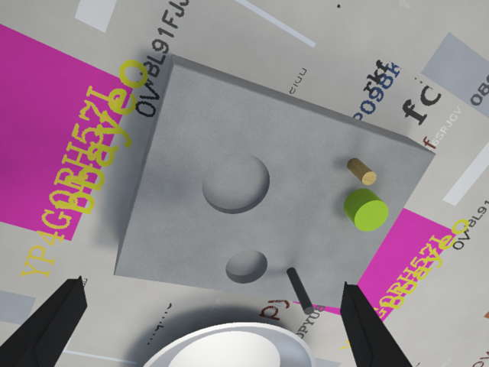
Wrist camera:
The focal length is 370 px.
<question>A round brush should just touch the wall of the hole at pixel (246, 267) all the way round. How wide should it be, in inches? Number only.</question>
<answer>1</answer>
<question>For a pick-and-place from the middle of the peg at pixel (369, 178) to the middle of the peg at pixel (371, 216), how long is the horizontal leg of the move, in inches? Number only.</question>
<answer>1</answer>
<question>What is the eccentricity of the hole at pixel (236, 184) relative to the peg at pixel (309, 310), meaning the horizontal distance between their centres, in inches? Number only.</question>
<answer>3</answer>
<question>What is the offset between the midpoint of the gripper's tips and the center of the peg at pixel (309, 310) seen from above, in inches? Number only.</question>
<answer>3</answer>
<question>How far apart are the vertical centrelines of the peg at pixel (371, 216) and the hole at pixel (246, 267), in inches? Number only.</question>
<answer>3</answer>
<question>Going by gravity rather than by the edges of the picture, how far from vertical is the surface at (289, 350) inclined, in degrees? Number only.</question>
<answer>58</answer>
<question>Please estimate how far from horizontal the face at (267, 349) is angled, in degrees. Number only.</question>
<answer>0</answer>
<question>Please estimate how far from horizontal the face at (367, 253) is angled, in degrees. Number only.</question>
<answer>0</answer>
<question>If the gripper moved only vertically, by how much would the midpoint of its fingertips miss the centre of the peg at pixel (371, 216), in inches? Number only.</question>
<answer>4</answer>
